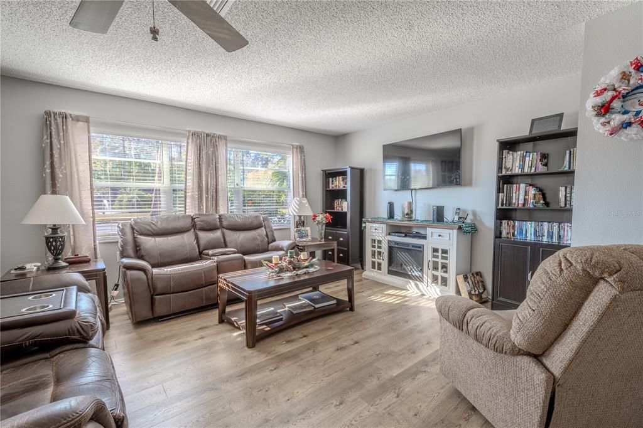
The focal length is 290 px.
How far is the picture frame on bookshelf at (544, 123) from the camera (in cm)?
293.4
